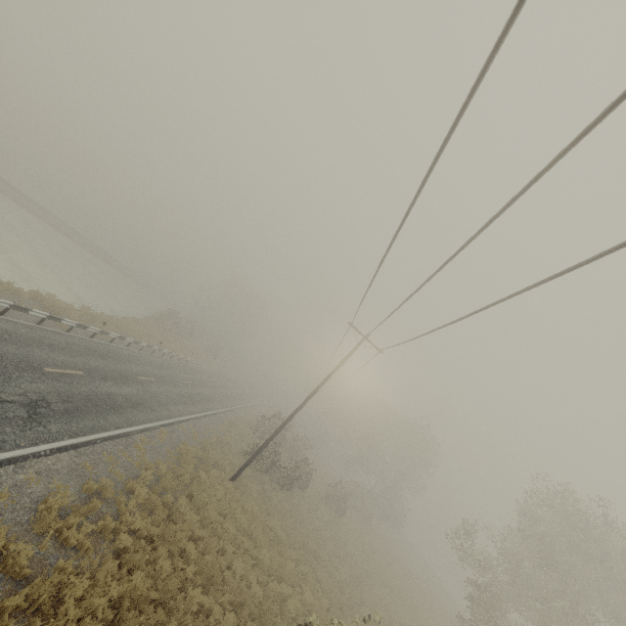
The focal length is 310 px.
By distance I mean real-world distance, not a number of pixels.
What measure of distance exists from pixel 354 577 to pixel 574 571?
12693 mm

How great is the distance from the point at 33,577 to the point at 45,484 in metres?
2.70

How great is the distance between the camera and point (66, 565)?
718 cm

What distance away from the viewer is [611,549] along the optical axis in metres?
17.4

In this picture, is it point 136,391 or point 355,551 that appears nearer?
point 136,391

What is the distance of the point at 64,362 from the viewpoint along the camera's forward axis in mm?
14375

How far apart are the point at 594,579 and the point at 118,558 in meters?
22.3

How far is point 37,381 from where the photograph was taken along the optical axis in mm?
11719

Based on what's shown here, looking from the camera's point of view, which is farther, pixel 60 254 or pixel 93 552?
pixel 60 254

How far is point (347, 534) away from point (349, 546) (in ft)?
13.4

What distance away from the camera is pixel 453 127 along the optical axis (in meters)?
4.28

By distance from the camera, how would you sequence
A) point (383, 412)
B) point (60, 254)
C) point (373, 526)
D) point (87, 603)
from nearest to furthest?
point (87, 603) → point (60, 254) → point (373, 526) → point (383, 412)

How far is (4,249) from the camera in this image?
2312cm

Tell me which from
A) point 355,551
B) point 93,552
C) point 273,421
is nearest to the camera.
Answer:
point 93,552

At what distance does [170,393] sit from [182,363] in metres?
11.9

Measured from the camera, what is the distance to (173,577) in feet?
30.8

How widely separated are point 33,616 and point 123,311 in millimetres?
33231

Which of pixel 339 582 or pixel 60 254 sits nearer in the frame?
pixel 339 582

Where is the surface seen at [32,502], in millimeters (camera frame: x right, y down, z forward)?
(-7190, 4856, 8031)

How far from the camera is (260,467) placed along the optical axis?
2352cm
